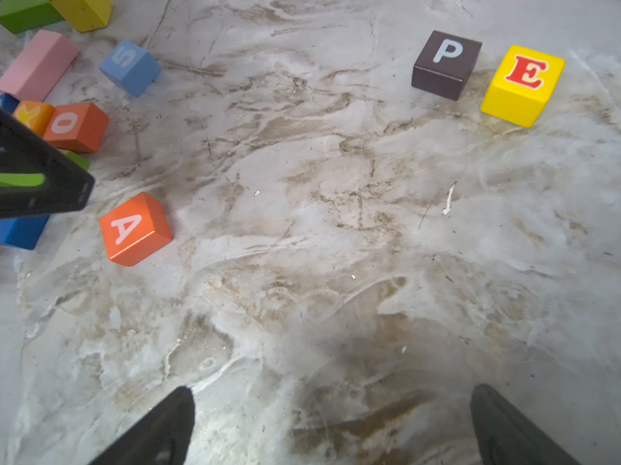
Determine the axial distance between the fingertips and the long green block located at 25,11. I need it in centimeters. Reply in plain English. The axial distance from the jaws to the long green block located at 25,11 is 24.7 centimeters.
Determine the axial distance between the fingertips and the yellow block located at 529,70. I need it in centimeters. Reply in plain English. The axial distance from the jaws to the yellow block located at 529,70 is 10.7 centimeters.
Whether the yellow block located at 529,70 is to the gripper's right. yep
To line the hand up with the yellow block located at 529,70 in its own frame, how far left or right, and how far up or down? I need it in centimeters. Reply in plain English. Aligning the claw with the yellow block located at 529,70 in the gripper frame takes 10.1 centimeters right and 9.5 centimeters up.
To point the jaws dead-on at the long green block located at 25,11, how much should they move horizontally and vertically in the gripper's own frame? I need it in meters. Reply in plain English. The in-plane displacement from the gripper axis to the long green block located at 25,11 amounts to 0.278 meters left and 0.144 meters up.
